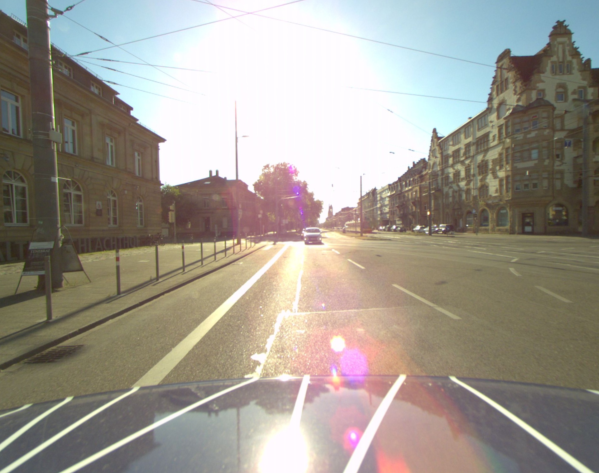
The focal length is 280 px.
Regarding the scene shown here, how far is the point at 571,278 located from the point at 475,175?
42.9 meters

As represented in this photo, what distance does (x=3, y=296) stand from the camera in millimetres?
7331

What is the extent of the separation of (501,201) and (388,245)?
25923 millimetres

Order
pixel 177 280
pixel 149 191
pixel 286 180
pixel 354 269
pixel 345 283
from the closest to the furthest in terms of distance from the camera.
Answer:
pixel 345 283, pixel 177 280, pixel 354 269, pixel 149 191, pixel 286 180

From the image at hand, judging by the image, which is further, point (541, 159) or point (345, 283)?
point (541, 159)

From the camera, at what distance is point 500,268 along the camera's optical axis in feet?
33.5

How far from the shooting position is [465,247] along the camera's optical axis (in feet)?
66.1

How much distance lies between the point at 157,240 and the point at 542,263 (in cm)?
2569

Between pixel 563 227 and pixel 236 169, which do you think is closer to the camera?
pixel 236 169

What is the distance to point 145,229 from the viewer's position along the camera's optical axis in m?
25.3

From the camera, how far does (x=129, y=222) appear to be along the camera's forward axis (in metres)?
22.4

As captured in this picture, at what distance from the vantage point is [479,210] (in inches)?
1726

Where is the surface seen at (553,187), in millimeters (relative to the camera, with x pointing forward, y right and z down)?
(33281, 30671, -5908)

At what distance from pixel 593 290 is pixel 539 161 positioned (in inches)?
1383

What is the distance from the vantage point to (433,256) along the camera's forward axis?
14.9m

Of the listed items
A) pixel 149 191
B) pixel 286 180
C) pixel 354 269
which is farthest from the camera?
pixel 286 180

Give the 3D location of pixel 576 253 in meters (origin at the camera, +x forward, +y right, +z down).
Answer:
(14.48, 14.50, 0.91)

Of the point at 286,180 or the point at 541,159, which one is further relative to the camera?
the point at 286,180

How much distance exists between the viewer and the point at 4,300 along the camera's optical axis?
700cm

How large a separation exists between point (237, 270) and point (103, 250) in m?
12.5

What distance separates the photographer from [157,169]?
90.2ft

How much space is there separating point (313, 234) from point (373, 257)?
12.1 meters

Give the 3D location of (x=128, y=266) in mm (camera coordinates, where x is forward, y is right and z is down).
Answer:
(12603, -7434, 1315)
